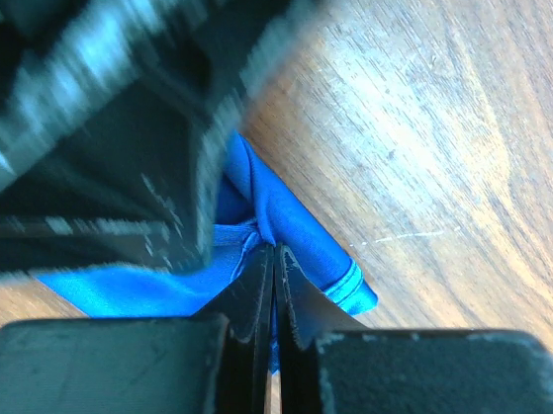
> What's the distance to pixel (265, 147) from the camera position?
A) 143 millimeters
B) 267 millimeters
A
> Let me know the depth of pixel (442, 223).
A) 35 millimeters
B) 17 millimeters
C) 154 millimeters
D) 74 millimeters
C
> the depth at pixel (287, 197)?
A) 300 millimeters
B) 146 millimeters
B
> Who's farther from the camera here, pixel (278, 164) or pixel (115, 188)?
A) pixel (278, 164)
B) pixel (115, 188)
A
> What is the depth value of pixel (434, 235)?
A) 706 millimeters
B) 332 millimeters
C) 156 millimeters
C
